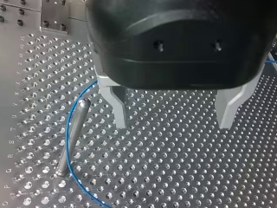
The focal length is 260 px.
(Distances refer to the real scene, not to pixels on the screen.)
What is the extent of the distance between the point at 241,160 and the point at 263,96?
226mm

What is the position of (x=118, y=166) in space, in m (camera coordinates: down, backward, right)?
(0.092, -0.391, -0.029)

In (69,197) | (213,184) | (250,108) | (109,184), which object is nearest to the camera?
(69,197)

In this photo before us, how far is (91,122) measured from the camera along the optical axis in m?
0.416

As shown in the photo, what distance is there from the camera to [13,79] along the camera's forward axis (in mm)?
413

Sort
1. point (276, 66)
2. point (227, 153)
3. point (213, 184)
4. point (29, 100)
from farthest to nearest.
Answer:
point (276, 66) → point (227, 153) → point (213, 184) → point (29, 100)

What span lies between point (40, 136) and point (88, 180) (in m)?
0.093

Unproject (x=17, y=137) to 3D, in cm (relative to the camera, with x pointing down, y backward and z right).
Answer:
(4.5, -36.3, -16.2)

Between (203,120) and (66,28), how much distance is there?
0.318 meters

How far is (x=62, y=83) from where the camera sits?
1.443ft

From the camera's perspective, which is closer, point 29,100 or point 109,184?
point 109,184

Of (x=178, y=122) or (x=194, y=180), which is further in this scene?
(x=178, y=122)

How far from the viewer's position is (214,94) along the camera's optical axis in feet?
1.860

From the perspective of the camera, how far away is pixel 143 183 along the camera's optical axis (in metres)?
0.386

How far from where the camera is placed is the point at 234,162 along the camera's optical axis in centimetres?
47.3

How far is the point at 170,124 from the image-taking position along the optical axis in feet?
1.548

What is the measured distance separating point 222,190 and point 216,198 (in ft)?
0.069

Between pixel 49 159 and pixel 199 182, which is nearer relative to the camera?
pixel 49 159

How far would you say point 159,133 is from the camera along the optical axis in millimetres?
454

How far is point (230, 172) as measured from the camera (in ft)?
1.502

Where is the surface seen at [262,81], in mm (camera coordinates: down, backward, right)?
(-60, -671, 322)

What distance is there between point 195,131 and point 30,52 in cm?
31.8

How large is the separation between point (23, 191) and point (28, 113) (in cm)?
11.4
